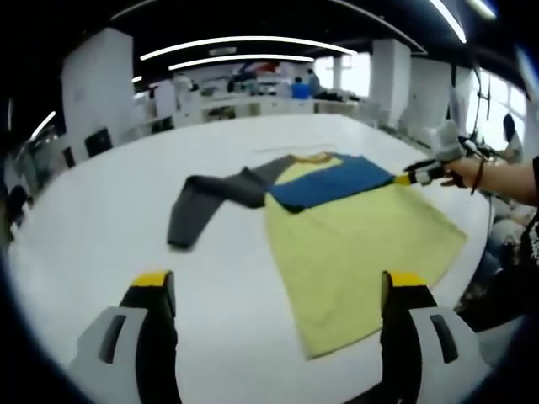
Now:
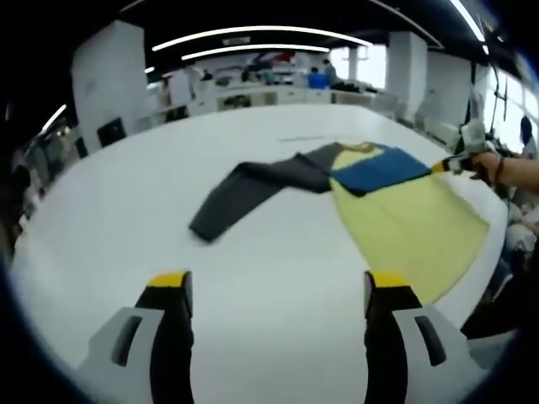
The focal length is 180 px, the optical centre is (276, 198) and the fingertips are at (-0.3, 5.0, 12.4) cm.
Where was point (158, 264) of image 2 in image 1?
[136, 270]
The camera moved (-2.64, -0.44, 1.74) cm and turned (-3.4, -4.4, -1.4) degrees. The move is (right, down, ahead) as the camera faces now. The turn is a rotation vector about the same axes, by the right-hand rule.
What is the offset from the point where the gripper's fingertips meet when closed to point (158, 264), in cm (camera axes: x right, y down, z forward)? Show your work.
Same point in image 1: (136, 270)
Lens distortion: too large to triangulate
Depth by eye ≈ 19.2 cm
Right of the camera ≈ -15.9 cm
Down from the camera ≈ 9.0 cm
From the fingertips = (right, down, depth) − fingertips = (-15.9, 9.0, 19.2) − (-0.3, 5.0, 12.4) = (-15.6, 4.0, 6.8) cm
Between the fingers? no
